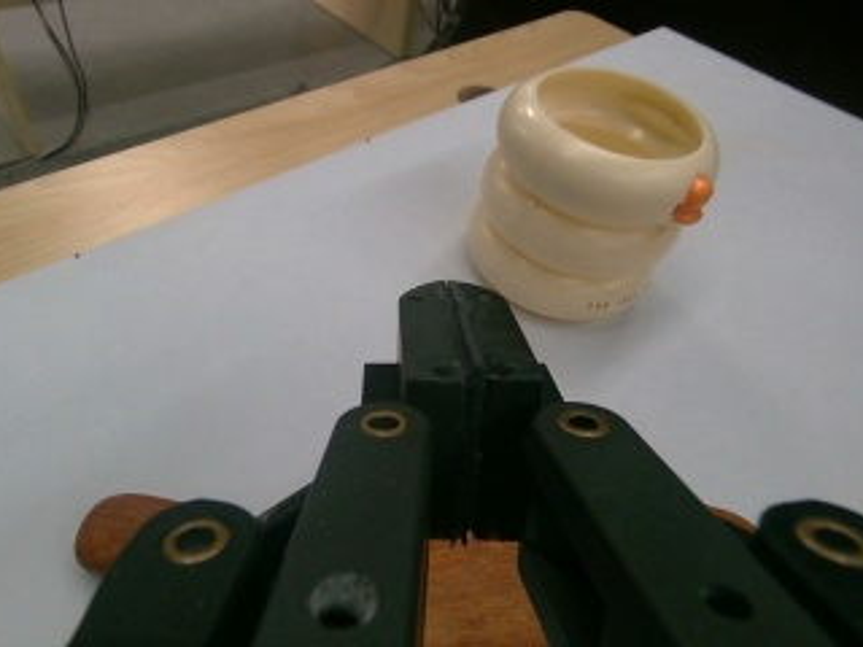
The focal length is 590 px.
**Question:** Would you mind estimating how wide the cup is?
(a) 6 in (b) 2 in (c) 4 in (d) 1 in
**Answer:** (c) 4 in

**Question:** closer to camera: the brush or the cup?
(a) the cup (b) the brush
**Answer:** (b) the brush

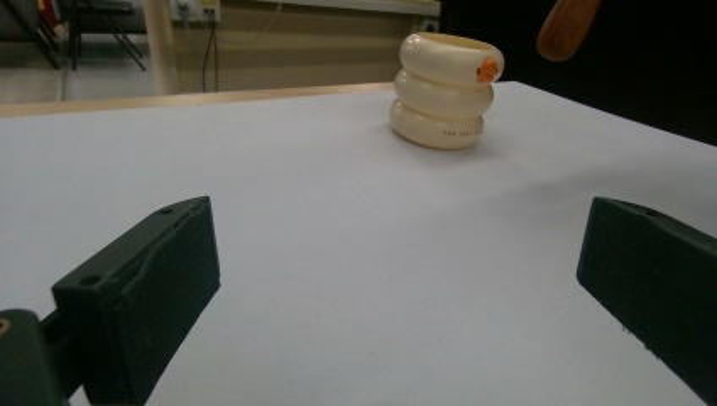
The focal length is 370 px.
**Question:** Would you mind estimating how wide the cream holder is?
(a) 4 in (b) 8 in
**Answer:** (a) 4 in

**Question:** closer to camera: the white table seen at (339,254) or the cream holder?
(a) the white table (b) the cream holder
**Answer:** (a) the white table

